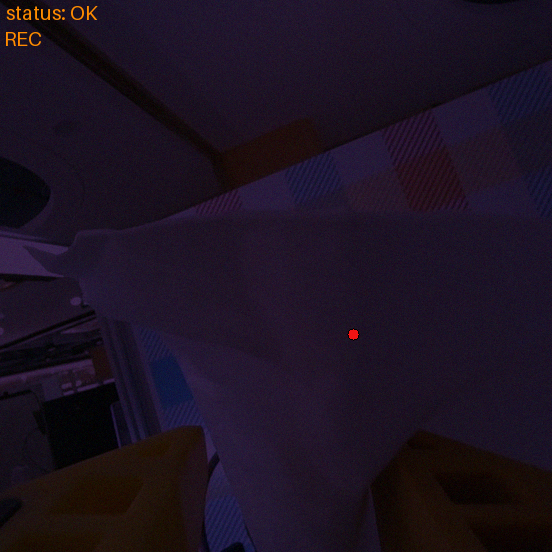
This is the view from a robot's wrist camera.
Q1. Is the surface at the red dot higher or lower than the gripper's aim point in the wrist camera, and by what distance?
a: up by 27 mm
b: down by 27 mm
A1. a

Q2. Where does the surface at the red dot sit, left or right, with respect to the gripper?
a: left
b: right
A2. b

